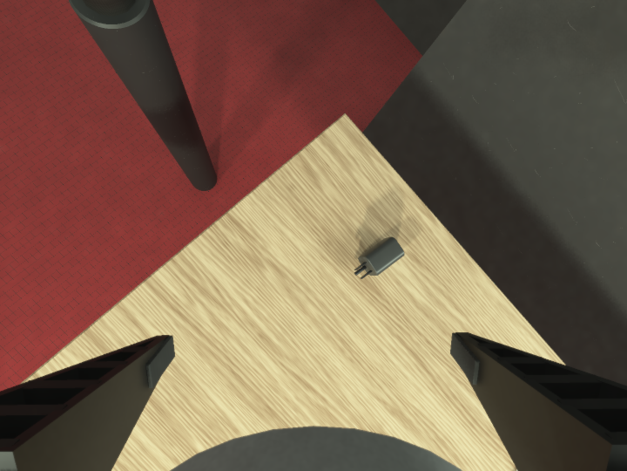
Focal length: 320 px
To center point <210, 372> on the tool axis, the gripper moves 5 in to the left and 7 in down.
In the photo, the plug at <380, 257> is found to the right of the gripper.
In the pointing direction, the distance still to close between the jaws and the plug at <380, 257> is 11 in.
